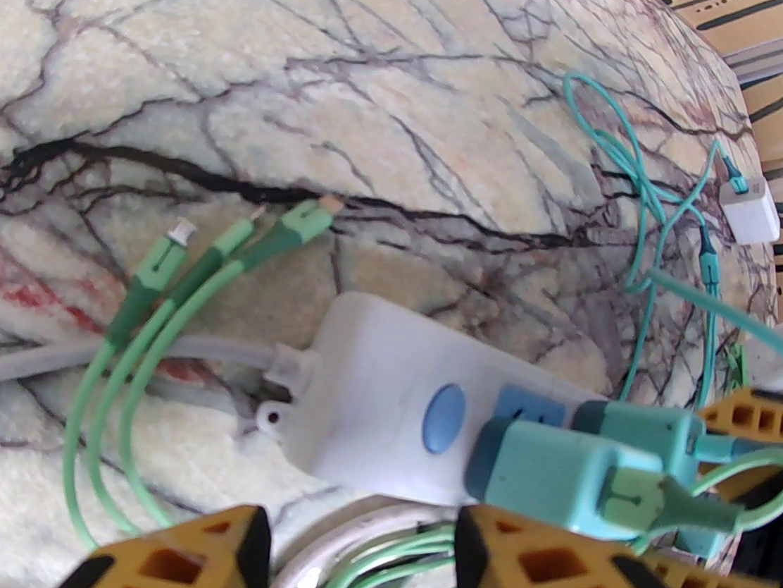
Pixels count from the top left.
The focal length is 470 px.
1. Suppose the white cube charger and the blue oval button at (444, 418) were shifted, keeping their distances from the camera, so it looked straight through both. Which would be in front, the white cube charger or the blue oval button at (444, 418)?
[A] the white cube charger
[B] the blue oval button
[B] the blue oval button
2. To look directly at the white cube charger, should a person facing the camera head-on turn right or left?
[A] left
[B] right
[A] left
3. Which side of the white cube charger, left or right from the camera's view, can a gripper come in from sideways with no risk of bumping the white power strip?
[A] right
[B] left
[A] right
